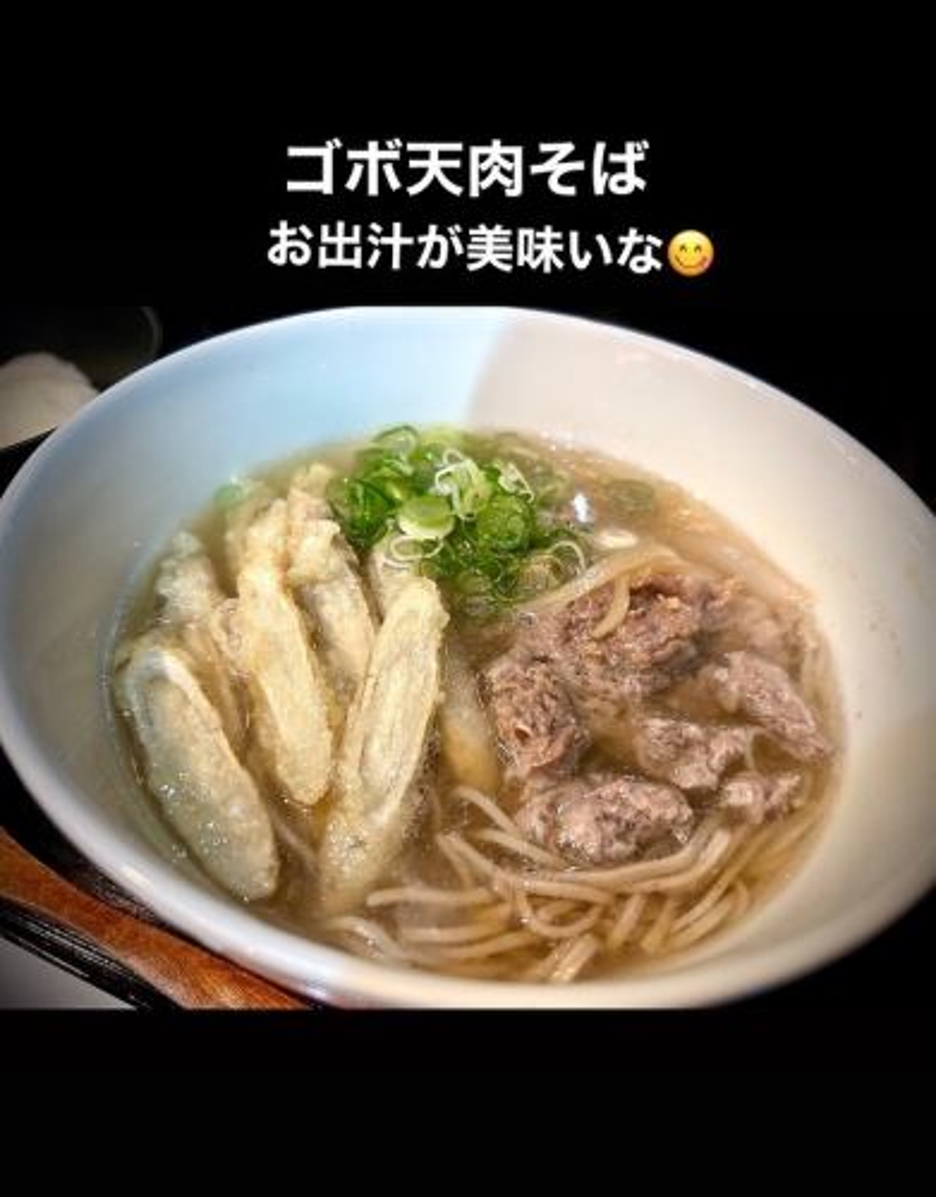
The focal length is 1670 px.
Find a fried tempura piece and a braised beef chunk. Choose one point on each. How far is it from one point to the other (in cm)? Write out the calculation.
Fried tempura piece: at (384, 748), depth ~ 34.6 cm
Braised beef chunk: at (630, 642), depth ~ 37.8 cm
Offset in the image plane ~ 5.8 cm
Depth offset = 37.8 - 34.6 = 3.2 cm
Total distance = sqrt(offset in the image plane**2 + depth offset**2) = sqrt(5.8**2 + 3.2**2) = 6.6 cm
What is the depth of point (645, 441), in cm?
43.4
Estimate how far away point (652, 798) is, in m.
0.34
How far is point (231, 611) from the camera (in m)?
0.37
